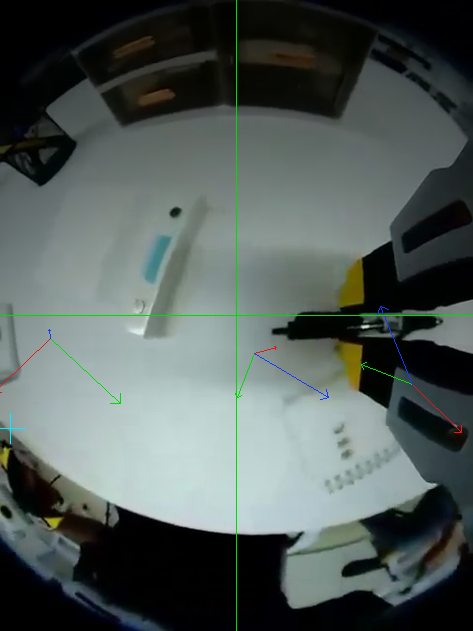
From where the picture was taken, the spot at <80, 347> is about 0.126m away.
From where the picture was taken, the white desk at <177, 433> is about 0.124m away.
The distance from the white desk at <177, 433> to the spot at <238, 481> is 0.060m.
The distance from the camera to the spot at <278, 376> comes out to 0.122m.
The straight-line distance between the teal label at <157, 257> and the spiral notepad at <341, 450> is 0.172m.
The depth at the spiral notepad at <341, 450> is 0.114m.
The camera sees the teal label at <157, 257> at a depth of 0.107m.
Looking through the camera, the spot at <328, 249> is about 0.122m away.
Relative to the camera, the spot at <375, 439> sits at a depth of 0.115m.
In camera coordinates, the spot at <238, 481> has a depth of 0.123m.
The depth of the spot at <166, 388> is 0.124m.
